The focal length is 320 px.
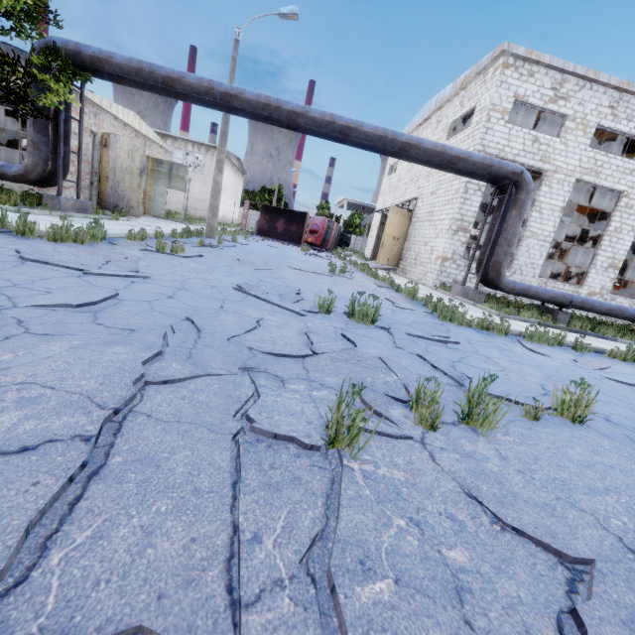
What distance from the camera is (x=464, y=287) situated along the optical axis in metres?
13.3

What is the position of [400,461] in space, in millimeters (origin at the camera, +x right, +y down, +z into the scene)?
(510, 889, 1955)

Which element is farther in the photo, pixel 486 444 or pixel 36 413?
pixel 486 444

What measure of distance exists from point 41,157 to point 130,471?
1384 centimetres

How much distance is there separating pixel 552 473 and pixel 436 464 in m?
0.85

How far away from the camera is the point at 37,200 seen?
1166 cm

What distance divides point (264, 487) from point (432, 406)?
61.7 inches

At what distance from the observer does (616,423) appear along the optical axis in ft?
11.3

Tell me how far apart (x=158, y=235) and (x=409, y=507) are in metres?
11.1

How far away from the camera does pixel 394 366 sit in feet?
10.9

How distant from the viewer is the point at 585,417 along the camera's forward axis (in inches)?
122

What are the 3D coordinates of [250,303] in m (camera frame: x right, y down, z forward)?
(-1.05, -0.22, 4.96)

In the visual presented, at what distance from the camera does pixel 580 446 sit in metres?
2.60

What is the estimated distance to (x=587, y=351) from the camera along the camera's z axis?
301 inches

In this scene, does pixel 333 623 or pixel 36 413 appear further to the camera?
pixel 36 413

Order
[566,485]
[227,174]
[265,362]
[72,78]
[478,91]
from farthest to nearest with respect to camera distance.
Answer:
[227,174] → [478,91] → [72,78] → [265,362] → [566,485]

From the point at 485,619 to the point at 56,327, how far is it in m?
3.34

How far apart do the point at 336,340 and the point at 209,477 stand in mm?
2619

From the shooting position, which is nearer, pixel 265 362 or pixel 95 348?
pixel 95 348

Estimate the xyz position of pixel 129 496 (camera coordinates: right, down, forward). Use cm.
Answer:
(-76, 72, 129)

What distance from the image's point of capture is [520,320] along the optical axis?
35.6 ft

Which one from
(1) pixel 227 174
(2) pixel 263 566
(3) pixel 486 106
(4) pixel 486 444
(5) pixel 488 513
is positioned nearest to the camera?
(2) pixel 263 566

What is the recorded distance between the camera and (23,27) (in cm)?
939
